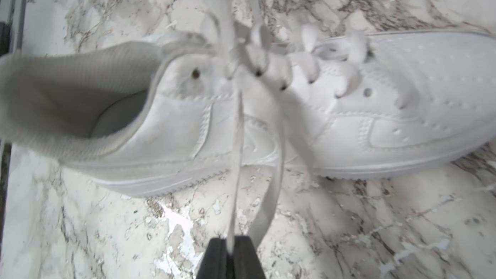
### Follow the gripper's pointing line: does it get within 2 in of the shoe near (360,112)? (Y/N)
N.

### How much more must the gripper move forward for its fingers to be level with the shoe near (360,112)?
40 mm from the fingertips.

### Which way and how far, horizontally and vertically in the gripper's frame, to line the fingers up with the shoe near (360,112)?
It's 64 mm right and 39 mm up.

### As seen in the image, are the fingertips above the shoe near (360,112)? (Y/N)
N.

